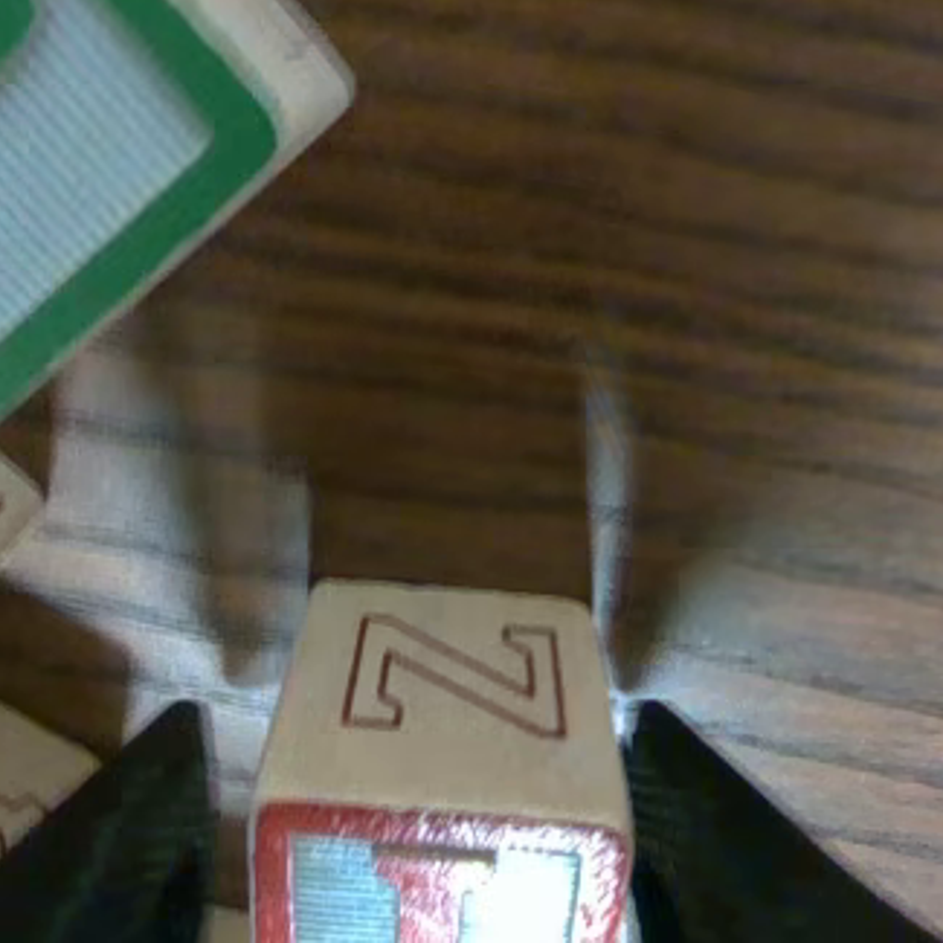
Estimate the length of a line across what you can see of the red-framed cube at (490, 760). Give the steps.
Real size ≈ 3.0 cm
Edges: (262, 760), (622, 760)
Apparent size = 622 - 262 = 360 px
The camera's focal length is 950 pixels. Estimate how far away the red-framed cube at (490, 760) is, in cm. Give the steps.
Depth = focal length * real size / apparent size = 950 * 3.0 / 360 = 7.9 cm
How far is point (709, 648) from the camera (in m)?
0.099
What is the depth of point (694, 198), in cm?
8.1
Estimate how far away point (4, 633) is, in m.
0.105
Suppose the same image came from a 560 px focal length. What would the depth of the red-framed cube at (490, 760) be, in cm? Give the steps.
Depth = focal length * real size / apparent size = 560 * 3.0 / 360 = 4.7 cm
